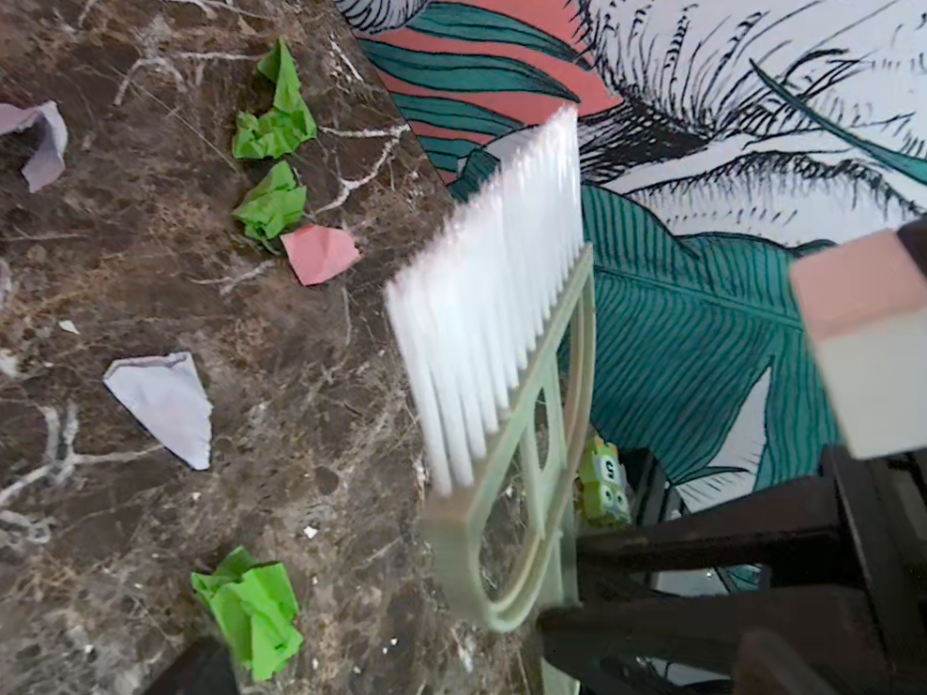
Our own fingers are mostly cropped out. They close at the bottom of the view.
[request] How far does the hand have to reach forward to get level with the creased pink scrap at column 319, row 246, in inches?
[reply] 13.1 inches.
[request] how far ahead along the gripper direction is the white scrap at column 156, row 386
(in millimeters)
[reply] 202 millimeters.
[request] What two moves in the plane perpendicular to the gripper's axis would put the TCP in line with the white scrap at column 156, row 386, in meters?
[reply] 0.155 meters to the left, then 0.084 meters down.
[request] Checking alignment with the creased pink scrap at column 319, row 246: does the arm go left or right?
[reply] Left.
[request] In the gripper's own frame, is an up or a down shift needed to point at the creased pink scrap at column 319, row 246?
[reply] Down.
